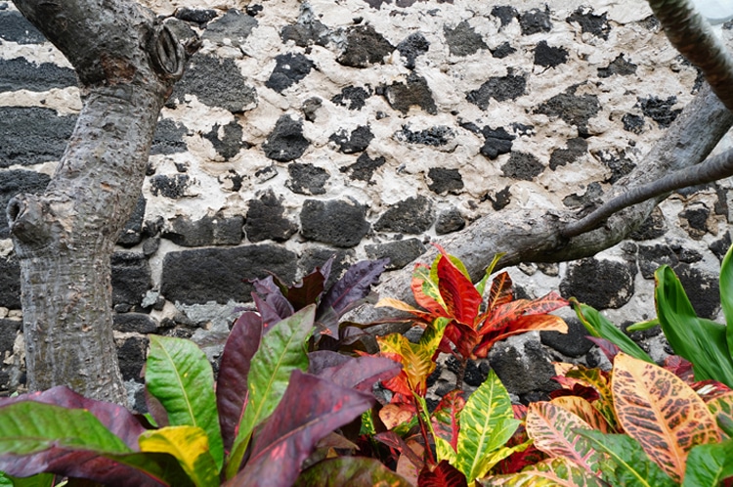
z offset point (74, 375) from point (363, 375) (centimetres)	47
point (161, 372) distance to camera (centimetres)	77
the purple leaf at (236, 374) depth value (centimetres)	81
